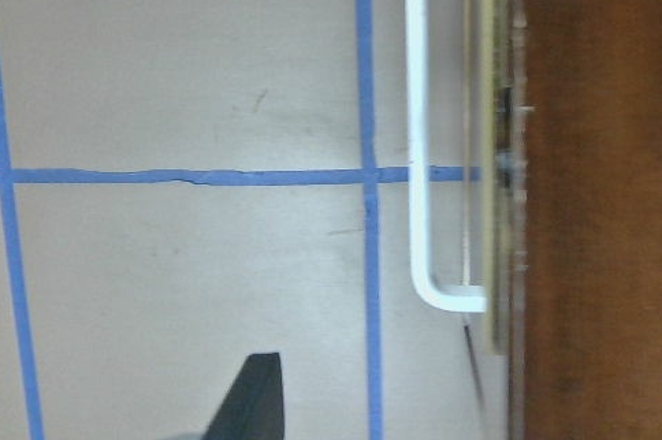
* **the white bent handle forward distance from tips along the gripper's pointing direction:** 14.2 cm
